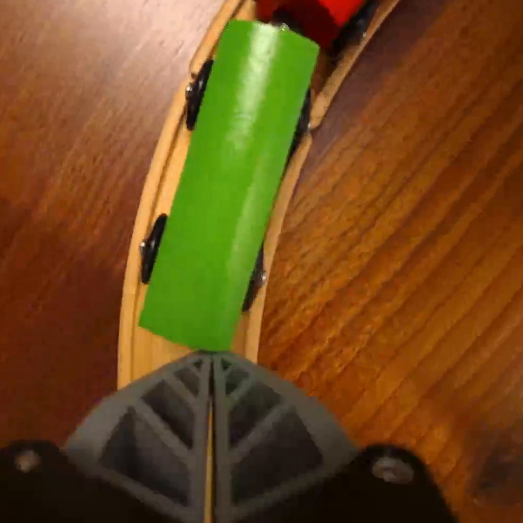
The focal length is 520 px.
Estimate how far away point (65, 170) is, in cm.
15.6
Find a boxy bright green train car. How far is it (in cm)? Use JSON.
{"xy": [200, 251], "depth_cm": 12.2}
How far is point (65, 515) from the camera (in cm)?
6.6
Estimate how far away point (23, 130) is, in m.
0.155
